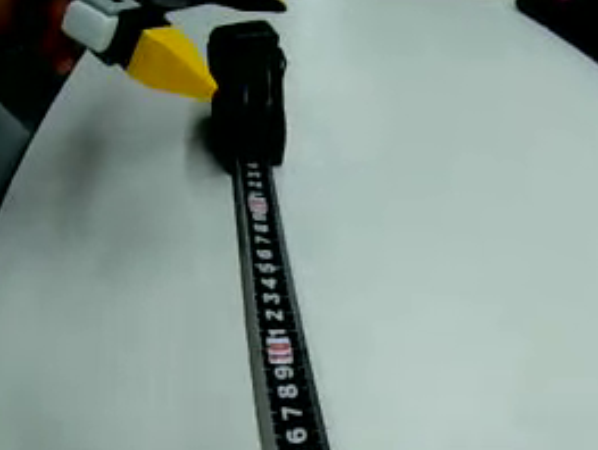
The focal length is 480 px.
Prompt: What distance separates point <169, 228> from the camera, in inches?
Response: 10.9 in.

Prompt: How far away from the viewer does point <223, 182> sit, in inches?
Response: 11.7 in.

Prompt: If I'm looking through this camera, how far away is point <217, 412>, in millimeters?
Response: 192 mm.

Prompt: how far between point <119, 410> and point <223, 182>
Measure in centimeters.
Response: 15.0 cm.

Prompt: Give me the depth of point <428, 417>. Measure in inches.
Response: 7.1 in.

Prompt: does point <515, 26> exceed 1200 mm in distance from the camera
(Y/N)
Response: N.

